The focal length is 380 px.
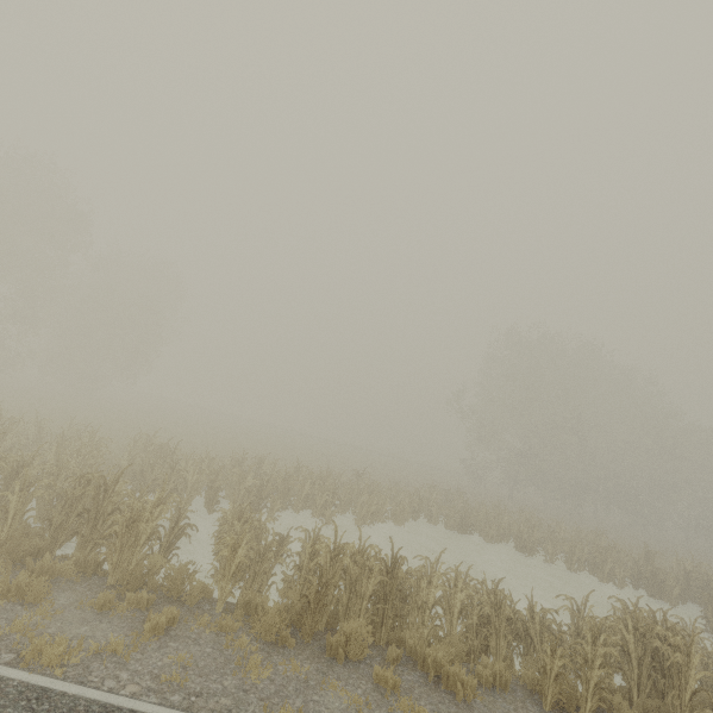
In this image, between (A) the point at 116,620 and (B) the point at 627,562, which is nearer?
(A) the point at 116,620

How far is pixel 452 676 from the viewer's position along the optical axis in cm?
674

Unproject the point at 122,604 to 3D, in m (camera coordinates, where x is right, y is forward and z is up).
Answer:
(-4.13, 6.72, -4.39)

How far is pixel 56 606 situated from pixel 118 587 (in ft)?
3.48

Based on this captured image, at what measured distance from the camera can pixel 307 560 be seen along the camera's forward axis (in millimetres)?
8551

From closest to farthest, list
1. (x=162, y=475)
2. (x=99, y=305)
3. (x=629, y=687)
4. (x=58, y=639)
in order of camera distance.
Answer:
(x=58, y=639)
(x=629, y=687)
(x=162, y=475)
(x=99, y=305)

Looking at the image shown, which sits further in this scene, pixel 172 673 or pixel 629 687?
pixel 629 687

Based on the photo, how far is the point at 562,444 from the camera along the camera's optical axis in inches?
1320

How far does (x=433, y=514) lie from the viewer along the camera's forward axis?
68.1 feet

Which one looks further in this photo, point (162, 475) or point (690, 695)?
point (162, 475)

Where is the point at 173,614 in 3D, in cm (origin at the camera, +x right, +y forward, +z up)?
(-321, 667, -455)

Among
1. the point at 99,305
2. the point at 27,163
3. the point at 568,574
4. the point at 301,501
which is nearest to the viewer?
the point at 301,501

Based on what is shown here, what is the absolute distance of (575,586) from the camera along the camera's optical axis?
1724 centimetres

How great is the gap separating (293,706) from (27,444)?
15864 millimetres

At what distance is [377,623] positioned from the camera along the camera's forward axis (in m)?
7.76

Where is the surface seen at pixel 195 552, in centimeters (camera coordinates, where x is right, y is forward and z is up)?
(-465, 1103, -572)

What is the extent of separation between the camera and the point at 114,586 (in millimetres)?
7453

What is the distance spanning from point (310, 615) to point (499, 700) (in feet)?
12.1
